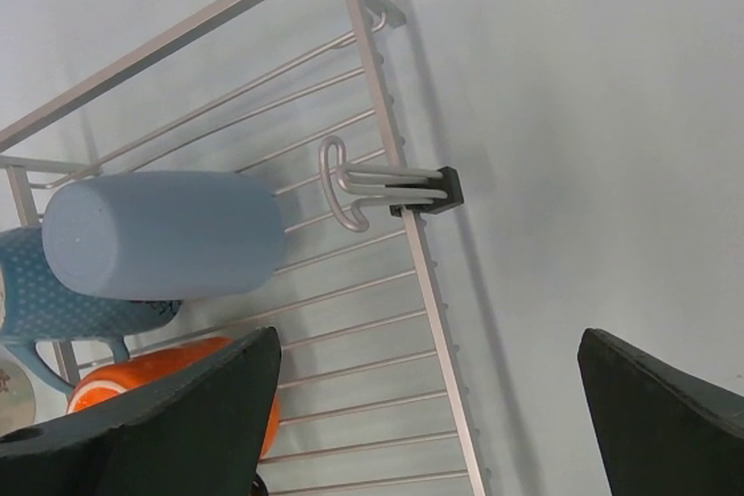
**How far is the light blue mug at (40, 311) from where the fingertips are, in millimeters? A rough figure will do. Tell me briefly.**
248 mm in a straight line.

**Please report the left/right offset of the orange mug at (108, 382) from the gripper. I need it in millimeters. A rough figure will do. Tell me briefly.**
Roughly 170 mm to the left.

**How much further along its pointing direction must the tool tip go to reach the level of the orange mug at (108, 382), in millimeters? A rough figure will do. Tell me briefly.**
Approx. 50 mm.

